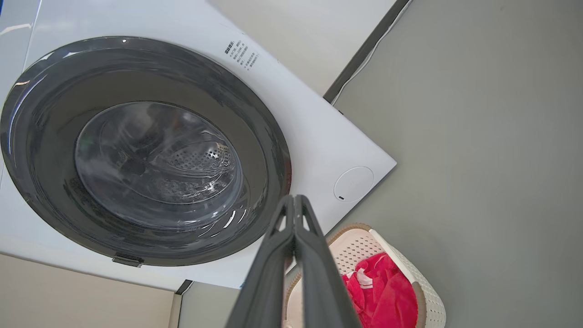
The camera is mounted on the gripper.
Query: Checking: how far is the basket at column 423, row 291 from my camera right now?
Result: Roughly 28.9 centimeters.
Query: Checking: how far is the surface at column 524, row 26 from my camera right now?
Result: Roughly 43.4 centimeters.
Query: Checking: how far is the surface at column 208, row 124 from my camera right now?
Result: Roughly 41.6 centimeters.
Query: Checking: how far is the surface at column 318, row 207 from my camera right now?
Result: Roughly 59.0 centimeters.
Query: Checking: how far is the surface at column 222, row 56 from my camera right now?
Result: Roughly 37.0 centimeters.
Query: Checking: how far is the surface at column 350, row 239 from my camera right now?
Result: Roughly 47.3 centimeters.
